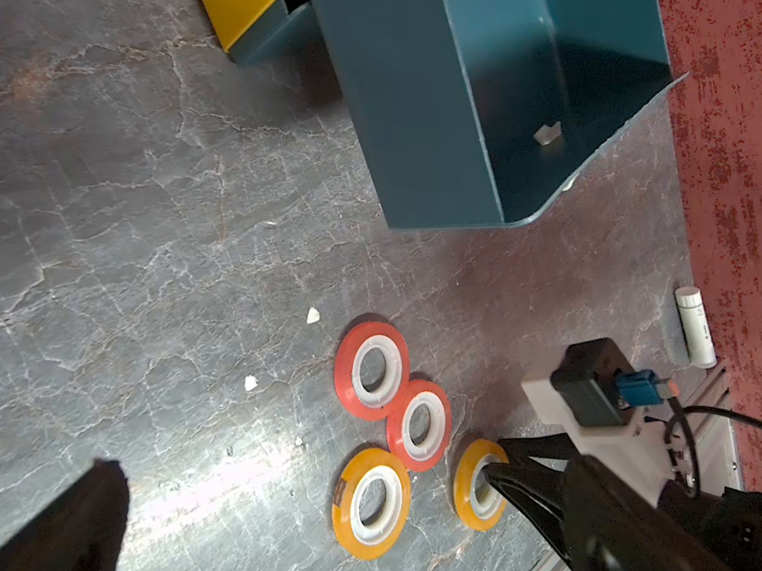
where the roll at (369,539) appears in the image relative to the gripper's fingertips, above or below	Below.
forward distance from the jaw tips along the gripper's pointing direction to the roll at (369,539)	95 millimeters.
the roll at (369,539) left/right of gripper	Right.
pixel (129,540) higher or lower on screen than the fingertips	Lower.
